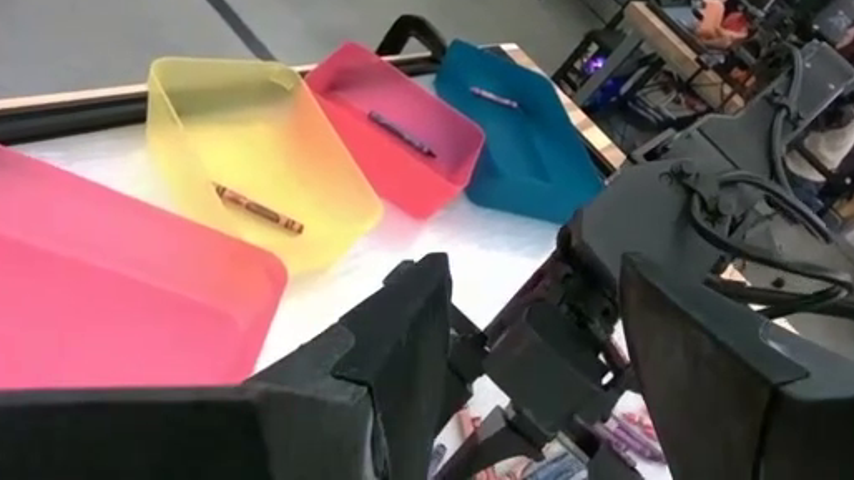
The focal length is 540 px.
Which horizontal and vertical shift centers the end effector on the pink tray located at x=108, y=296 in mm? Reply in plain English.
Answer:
Approximately 261 millimeters to the left and 134 millimeters down.
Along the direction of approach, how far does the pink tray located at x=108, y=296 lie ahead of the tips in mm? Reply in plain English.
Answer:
I'd say 210 millimeters.
